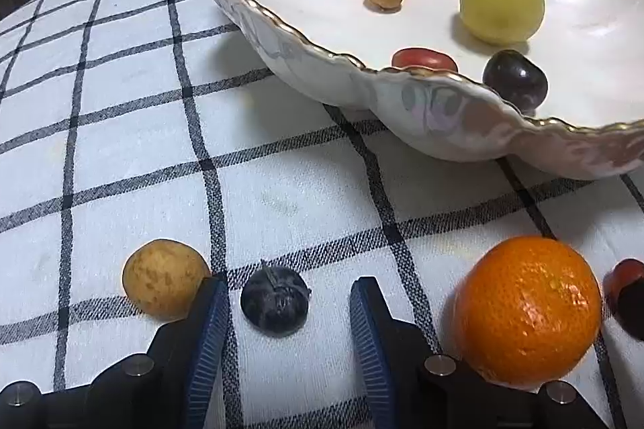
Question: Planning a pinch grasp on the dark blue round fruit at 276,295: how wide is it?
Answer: Around 2.0cm across.

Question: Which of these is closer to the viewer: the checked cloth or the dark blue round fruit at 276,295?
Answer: That's the dark blue round fruit.

